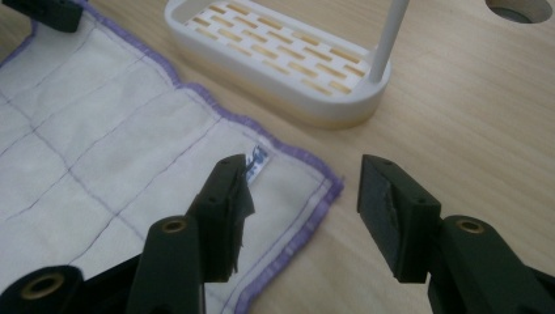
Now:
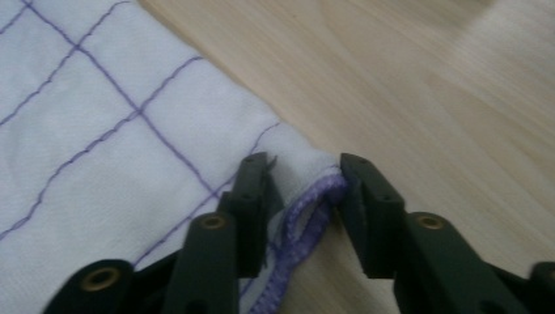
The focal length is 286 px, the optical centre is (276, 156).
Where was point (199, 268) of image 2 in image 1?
on the gripper
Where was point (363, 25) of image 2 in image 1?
hidden
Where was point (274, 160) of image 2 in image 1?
moved
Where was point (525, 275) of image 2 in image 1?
out of view
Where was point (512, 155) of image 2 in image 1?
[364, 298]
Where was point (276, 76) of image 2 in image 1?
hidden
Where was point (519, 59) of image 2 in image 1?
hidden
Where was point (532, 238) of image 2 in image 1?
out of view
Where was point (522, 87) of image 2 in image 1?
hidden
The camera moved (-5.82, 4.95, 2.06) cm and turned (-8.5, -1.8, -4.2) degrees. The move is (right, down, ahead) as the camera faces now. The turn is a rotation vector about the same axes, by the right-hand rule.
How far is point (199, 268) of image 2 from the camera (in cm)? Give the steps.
Match in image 1: it moves with the camera, so can't triangulate
Estimated depth ≈ 5.4 cm
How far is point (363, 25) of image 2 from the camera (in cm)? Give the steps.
Match in image 1: hidden, so can't triangulate
Estimated depth ≈ 14.6 cm
